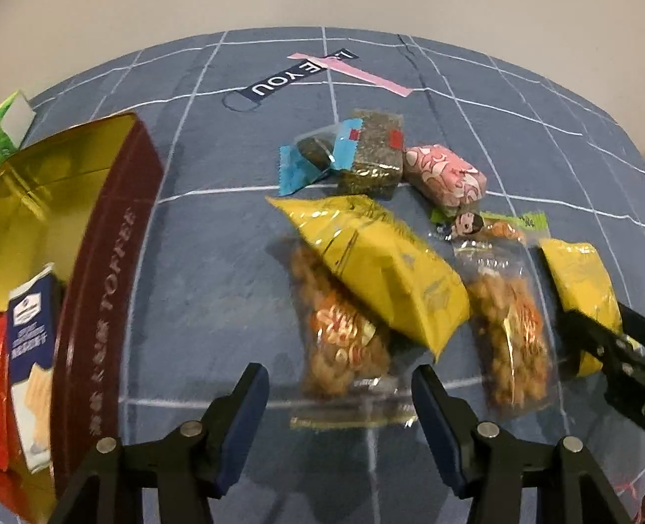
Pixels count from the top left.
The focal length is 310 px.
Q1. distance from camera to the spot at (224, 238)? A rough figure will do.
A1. 0.17 meters.

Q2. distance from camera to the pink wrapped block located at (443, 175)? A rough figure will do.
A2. 0.16 meters.

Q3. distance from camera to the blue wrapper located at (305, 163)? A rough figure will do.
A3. 0.17 meters.

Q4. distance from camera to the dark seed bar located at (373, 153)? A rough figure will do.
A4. 0.17 meters.

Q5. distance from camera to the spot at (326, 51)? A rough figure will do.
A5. 0.28 meters.

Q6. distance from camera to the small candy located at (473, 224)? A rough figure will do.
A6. 0.16 meters.

